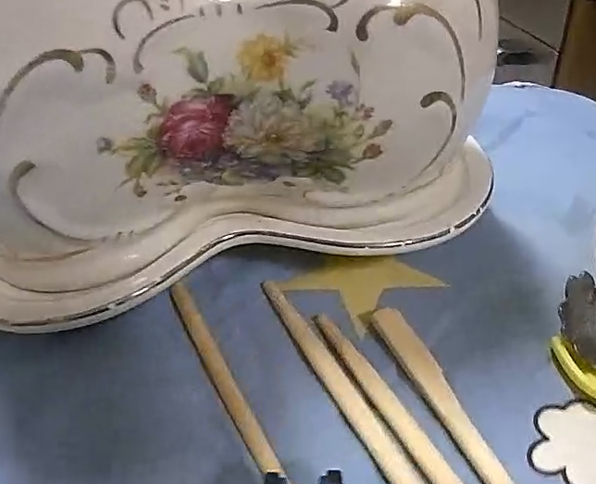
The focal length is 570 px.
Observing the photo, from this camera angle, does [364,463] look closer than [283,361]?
Yes

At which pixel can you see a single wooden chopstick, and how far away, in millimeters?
[227,386], 146 millimeters

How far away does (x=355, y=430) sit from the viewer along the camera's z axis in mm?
136

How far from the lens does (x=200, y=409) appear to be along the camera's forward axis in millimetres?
141

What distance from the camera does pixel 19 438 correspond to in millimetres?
132

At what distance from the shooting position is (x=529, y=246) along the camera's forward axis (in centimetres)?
19.2

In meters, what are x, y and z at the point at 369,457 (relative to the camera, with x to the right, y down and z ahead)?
(0.018, 0.052, 0.131)

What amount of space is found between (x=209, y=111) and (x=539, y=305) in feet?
0.380

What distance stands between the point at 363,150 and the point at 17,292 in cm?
10.1

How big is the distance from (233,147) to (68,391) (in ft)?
0.258

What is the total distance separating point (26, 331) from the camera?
142 mm

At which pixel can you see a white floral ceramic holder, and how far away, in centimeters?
[174,100], 12.3 centimeters

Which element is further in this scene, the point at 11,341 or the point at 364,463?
the point at 11,341

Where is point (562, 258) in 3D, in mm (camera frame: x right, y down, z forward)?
(93, 3, 187)

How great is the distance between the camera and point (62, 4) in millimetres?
97

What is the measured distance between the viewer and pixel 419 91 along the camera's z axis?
131mm

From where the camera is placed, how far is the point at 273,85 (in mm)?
128

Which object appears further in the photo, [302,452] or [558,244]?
[558,244]
